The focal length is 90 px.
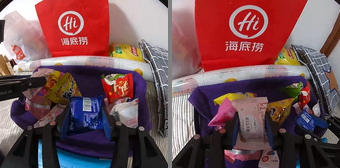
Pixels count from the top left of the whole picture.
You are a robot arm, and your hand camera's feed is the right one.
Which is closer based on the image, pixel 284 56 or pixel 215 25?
pixel 215 25

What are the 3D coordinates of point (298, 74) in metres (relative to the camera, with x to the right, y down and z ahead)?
(0.144, -0.034, 0.272)

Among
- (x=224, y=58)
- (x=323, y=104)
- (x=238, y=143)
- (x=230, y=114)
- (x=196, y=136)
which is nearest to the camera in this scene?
(x=196, y=136)

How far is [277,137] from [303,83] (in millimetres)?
250

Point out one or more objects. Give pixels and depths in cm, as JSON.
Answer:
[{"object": "red paper bag", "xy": [245, 29], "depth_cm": 16.3}, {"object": "purple cloth-lined bin", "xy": [208, 93], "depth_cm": 17.0}, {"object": "pink pyramid sachet", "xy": [224, 114], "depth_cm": 11.9}, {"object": "gold pyramid sachet", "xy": [279, 109], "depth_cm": 13.7}, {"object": "pale pink snack packet", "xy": [252, 118], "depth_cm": 10.4}]

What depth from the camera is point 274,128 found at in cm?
7.8

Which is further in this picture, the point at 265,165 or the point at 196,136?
the point at 265,165

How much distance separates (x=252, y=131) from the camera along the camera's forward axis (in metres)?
0.098

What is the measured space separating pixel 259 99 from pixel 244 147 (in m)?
0.072

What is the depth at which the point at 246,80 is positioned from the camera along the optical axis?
0.203m

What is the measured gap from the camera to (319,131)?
0.570 feet

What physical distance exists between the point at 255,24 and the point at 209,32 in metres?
0.098

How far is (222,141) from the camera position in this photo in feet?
0.198

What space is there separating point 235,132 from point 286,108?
9.2 centimetres

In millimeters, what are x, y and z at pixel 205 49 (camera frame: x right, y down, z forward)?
(-116, -86, 168)

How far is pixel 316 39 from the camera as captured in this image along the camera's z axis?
375mm

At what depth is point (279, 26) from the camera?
0.555ft

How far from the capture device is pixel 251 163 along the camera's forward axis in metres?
0.109
